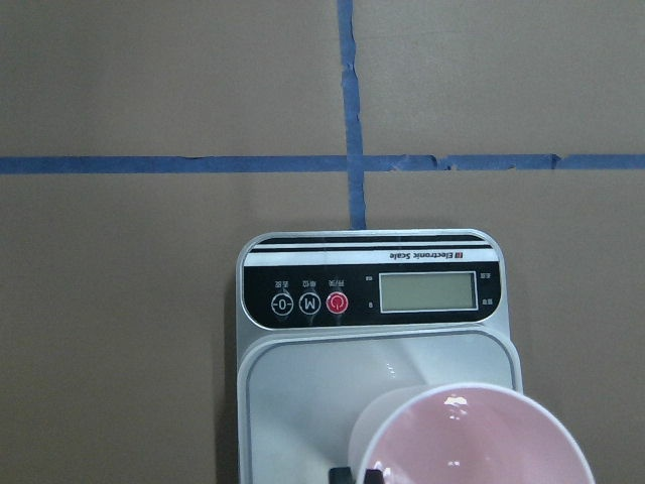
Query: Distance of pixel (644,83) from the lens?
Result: I'd say 30.7 cm.
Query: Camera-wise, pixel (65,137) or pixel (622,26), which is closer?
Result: Pixel (65,137) sits closer.
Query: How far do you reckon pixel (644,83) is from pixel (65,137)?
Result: About 36.4 cm, straight-line.
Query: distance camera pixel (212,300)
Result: Estimated at 26.3 cm.
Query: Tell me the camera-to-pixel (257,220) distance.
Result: Roughly 27.1 cm.
